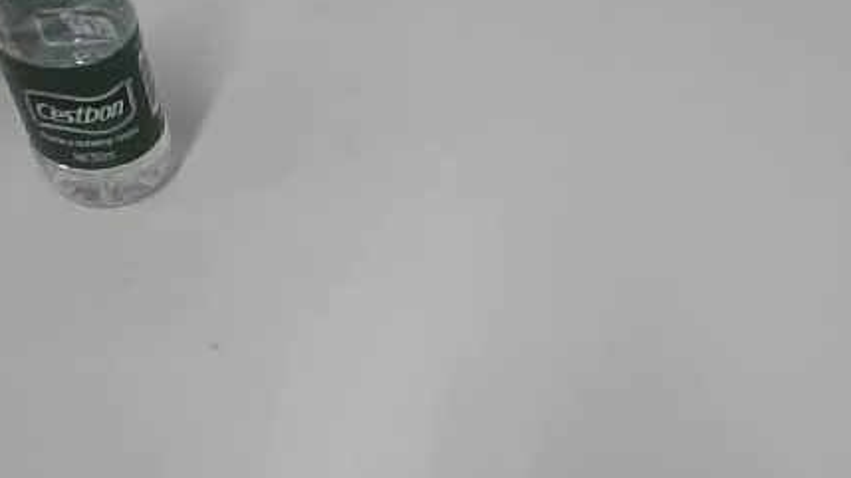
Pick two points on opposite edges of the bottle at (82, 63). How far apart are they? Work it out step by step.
Actual span: about 5.5 cm
Edges: (8, 84), (143, 46)
Apparent span = sqrt((143 - 8)^2 + (84 - 46)^2) = 140 px
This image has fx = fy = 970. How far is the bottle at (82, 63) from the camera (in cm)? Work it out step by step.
Distance = focal length * actual span / apparent span = 970 * 5.5 / 140 = 38.1 cm
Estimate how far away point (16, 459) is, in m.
0.372
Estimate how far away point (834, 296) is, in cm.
45.2
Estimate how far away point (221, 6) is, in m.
0.541
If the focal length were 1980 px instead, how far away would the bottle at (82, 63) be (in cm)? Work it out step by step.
Distance = focal length * actual span / apparent span = 1980 * 5.5 / 140 = 77.8 cm
